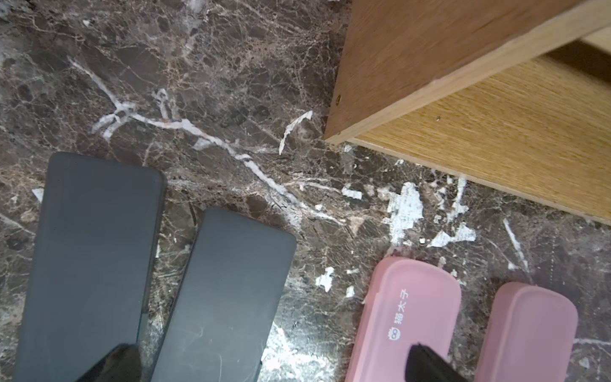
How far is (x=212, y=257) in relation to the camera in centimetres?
18.3

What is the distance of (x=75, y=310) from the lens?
0.156m

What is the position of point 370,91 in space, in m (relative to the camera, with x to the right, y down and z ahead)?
(0.036, -0.054, 0.172)

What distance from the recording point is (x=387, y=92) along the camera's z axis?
151mm

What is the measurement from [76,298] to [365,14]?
0.259 meters

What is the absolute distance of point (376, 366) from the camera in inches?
8.86

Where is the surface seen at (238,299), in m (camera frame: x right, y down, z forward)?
(-0.046, 0.069, 0.188)

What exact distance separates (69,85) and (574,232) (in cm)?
45.7

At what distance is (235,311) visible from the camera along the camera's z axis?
187 mm

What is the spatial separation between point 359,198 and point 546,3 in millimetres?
169

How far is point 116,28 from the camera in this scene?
7.52 inches

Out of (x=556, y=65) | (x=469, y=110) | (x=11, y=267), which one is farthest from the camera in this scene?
(x=556, y=65)

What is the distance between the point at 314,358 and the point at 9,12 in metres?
0.322

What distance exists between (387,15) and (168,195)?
0.585 ft

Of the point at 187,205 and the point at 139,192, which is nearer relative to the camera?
the point at 139,192

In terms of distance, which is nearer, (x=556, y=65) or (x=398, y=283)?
(x=398, y=283)

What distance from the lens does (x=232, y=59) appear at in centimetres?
21.5

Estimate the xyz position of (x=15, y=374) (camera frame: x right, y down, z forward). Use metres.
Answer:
(-0.171, 0.101, 0.145)

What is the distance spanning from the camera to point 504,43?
0.093 m

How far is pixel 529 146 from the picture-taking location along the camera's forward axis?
0.268 metres

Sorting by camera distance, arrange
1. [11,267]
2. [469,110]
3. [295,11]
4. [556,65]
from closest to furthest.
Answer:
[11,267], [295,11], [469,110], [556,65]

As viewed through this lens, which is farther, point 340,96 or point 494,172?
point 494,172

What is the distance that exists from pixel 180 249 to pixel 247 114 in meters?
0.108
